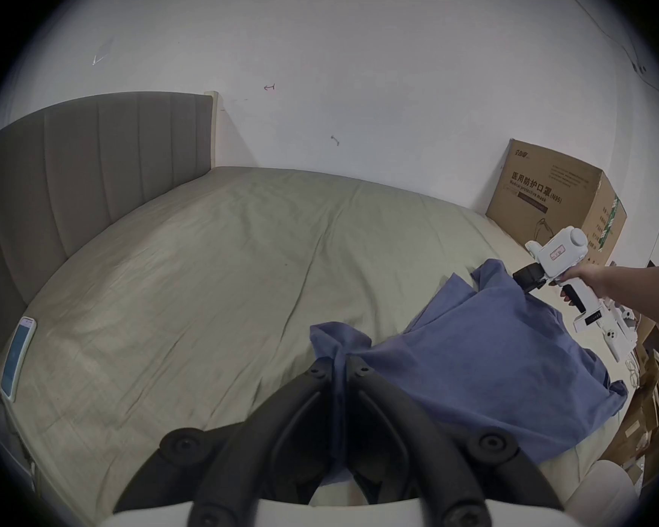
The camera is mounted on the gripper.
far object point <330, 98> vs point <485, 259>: point <330, 98>
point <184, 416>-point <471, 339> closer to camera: point <184, 416>
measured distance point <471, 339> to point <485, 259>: 37 cm
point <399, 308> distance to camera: 28 cm
